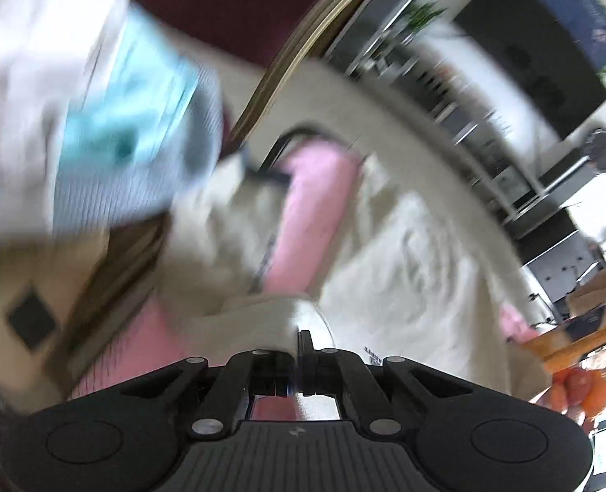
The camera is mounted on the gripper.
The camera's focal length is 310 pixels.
- how much further is the point at x=221, y=188 than the point at x=169, y=330 from the cam
- 0.093m
- Is the point at x=249, y=274 farther from the camera than the point at x=215, y=415? Yes or no?
- yes
- Where along the depth axis is the point at x=271, y=386, counting from the camera?
- 0.096m
- The point at x=516, y=297 to the point at x=446, y=77, how far?
- 1.498m
- What's the depth of the point at x=446, y=77 in this frame?
- 1.645m
